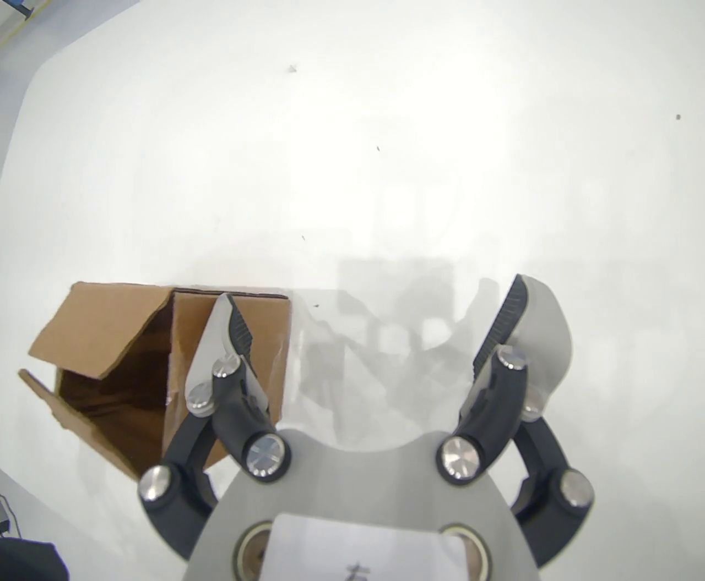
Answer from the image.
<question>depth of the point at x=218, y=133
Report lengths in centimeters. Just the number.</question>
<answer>21.6</answer>
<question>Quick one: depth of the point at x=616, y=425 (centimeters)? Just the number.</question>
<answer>12.4</answer>
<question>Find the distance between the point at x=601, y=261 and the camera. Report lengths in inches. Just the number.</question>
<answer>5.3</answer>
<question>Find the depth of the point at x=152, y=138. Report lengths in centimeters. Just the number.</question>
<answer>24.0</answer>
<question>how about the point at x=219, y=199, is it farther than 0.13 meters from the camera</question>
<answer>Yes.</answer>
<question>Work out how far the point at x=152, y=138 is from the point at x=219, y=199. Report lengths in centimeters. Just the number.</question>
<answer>11.8</answer>
